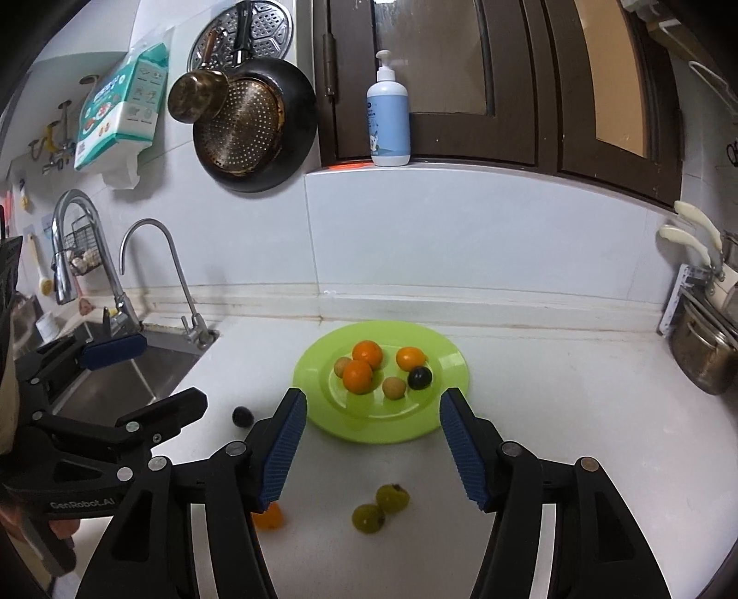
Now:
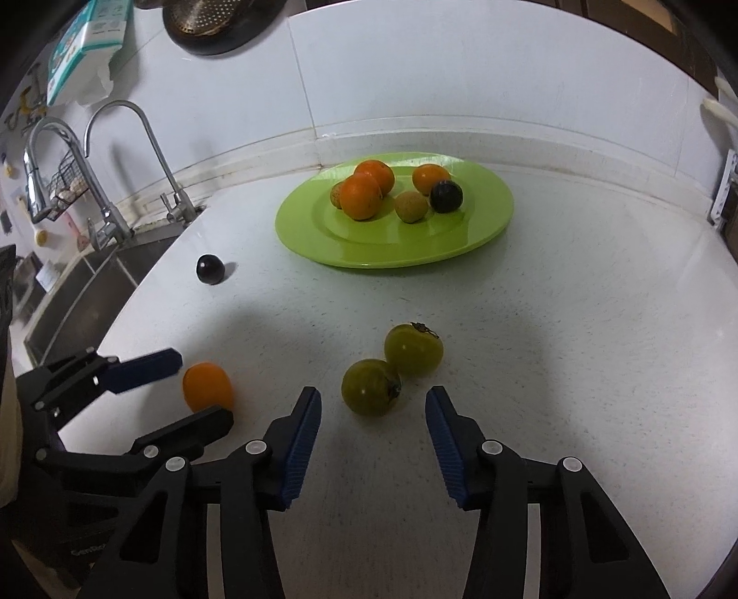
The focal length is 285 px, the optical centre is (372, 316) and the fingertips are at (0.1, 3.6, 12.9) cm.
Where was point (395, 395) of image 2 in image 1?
[382, 523]
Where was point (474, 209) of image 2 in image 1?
[441, 383]
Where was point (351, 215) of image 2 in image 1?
[349, 389]
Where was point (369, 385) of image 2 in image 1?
[368, 518]
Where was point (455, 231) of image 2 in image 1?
[425, 410]
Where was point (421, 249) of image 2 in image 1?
[400, 425]
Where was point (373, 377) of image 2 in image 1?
[371, 514]
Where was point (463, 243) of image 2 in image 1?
[431, 425]
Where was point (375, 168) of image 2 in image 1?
[369, 351]
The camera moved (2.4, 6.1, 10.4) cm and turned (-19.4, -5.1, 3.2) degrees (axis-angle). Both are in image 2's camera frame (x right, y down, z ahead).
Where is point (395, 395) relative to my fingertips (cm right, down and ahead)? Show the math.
In image 1: (382, 523)
Lens distortion: too large to triangulate
Estimated depth ≈ 12.4 cm
Right of the camera = (x - centre x) · depth / focal length = (395 - 372) · 12.4 / 285 = 1.0 cm
Down from the camera = (y - centre y) · depth / focal length = (395 - 316) · 12.4 / 285 = 3.4 cm
From the fingertips = (right, down, depth) - fingertips = (1.0, 3.4, 12.4) - (0.1, 3.6, 12.9) = (0.9, -0.2, -0.5) cm
Would the fingertips close on that exact spot? yes
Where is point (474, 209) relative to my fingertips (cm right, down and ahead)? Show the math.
In image 1: (441, 383)
Lens distortion: too large to triangulate
Estimated depth ≈ 22.1 cm
Right of the camera ≈ 8.8 cm
Down from the camera ≈ -9.2 cm
From the fingertips = (right, down, depth) - fingertips = (8.8, -9.2, 22.1) - (0.1, 3.6, 12.9) = (8.7, -12.8, 9.2) cm
Would the fingertips close on that exact spot? no
